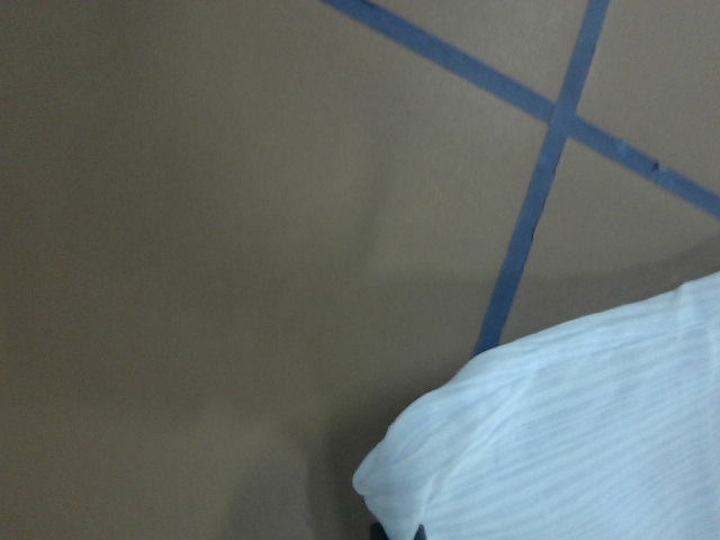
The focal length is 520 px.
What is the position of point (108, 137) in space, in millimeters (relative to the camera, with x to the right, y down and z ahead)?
(-83, -45, 172)

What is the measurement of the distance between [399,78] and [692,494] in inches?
8.41

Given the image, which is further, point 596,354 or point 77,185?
point 596,354

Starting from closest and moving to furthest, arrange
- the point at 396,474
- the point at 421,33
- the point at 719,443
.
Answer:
the point at 396,474
the point at 421,33
the point at 719,443

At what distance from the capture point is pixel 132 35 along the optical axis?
0.174 metres

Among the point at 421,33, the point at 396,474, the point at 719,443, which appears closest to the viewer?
the point at 396,474

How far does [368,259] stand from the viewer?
19.4 centimetres

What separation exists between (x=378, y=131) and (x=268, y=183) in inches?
1.81

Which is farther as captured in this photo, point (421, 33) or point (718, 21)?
point (718, 21)

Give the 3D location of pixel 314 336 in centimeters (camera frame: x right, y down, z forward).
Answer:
(-1.7, 2.3, 18.9)

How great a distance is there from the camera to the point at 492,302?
206mm

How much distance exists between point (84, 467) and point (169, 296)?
6.1 cm

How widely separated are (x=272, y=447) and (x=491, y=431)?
3.04 inches

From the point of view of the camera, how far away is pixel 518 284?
8.24 inches

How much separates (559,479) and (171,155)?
185 mm

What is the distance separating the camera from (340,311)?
19.1 cm

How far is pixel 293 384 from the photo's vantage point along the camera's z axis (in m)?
0.187

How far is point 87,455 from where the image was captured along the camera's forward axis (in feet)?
0.556

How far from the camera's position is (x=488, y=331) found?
206mm

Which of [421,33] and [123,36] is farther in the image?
[421,33]

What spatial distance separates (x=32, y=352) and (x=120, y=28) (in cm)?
11.0

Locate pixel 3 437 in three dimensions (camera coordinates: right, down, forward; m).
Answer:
(-0.112, 0.052, 0.164)

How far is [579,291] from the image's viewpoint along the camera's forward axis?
21.6 centimetres
